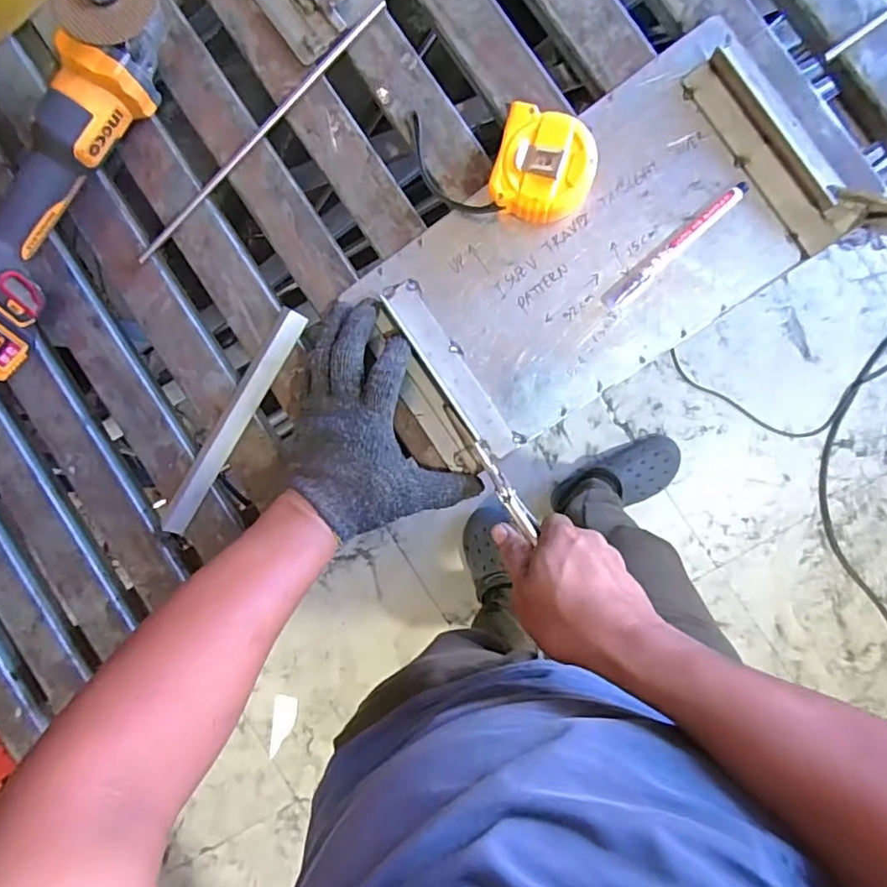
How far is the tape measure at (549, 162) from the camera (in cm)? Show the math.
Edge pixels: (559, 111), (527, 222)
Real size parallel to the image plane ≈ 9.4 cm
Size in pixels = √((559 − 527)² + (222 − 111)²) = 116 px
Focal length ≈ 570 px
Distance = focal length × real size ÷ size in pixels = 570 × 9.4 ÷ 116 = 46.2 cm
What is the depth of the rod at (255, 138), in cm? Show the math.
Edge pixels: (382, 1), (139, 262)
Real size parallel to the image plane ≈ 32.1 cm
Size in pixels = √((382 − 139)² + (262 − 1)²) = 357 px
Distance = focal length × real size ÷ size in pixels = 570 × 32.1 ÷ 357 = 51.3 cm
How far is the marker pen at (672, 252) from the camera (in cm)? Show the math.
Edge pixels: (606, 307), (744, 181)
Real size parallel to the image plane ≈ 15.0 cm
Size in pixels = √((744 − 606)² + (307 − 181)²) = 187 px
Distance = focal length × real size ÷ size in pixels = 570 × 15.0 ÷ 187 = 45.7 cm
